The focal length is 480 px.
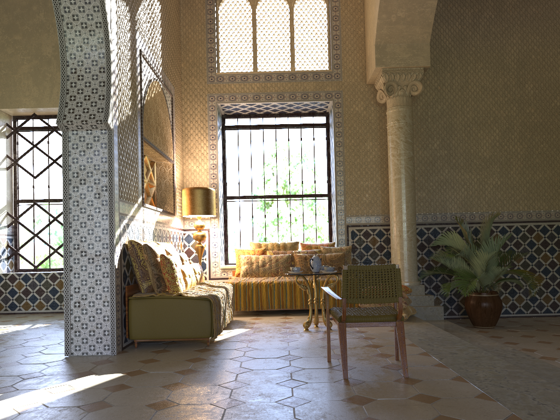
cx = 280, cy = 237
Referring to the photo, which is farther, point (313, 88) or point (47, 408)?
point (313, 88)

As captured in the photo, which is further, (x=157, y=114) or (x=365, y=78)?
(x=365, y=78)

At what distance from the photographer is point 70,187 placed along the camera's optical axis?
667 centimetres

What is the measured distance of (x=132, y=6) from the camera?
25.7 ft

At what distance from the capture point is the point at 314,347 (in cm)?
683

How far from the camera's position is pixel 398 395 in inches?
178

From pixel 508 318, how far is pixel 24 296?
1160 centimetres

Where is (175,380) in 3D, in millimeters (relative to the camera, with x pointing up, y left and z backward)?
(-1555, 1126, -5233)

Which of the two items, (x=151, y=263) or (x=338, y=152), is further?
(x=338, y=152)

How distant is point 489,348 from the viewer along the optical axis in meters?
7.39

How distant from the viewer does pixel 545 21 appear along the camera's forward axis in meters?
11.8

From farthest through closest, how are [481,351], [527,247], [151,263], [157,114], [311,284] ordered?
1. [527,247]
2. [311,284]
3. [157,114]
4. [151,263]
5. [481,351]

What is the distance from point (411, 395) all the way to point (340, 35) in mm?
9673

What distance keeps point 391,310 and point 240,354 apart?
2135 millimetres

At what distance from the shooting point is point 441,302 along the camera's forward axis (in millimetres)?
11615

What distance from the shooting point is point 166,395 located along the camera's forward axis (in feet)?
15.4

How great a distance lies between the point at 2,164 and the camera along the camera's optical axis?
468 inches

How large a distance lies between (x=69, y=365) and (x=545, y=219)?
35.5ft

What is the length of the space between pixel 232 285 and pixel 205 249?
213 cm

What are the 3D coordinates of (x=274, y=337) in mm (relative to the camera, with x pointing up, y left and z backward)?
(-1596, 83, -7719)

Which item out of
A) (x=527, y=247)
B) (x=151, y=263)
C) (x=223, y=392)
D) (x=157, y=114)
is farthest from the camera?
(x=527, y=247)

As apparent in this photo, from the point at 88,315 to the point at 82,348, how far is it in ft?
1.49

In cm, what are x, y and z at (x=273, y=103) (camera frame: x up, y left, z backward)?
(327, 15, -1181)
